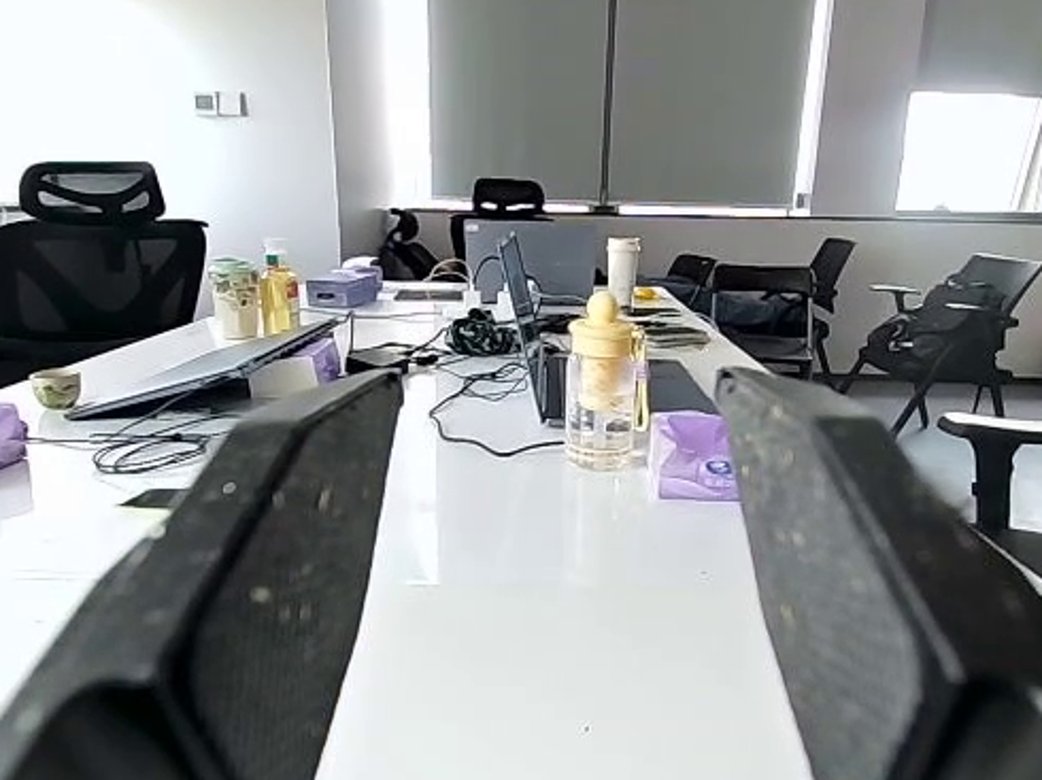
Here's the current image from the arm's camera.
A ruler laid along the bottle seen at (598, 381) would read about 191 millimeters.
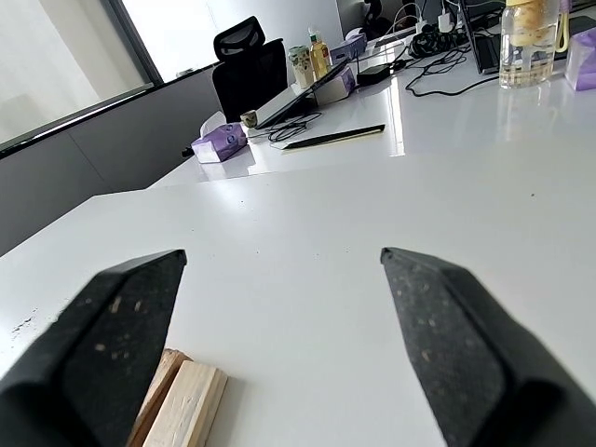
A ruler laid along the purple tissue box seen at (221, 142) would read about 145 millimeters.
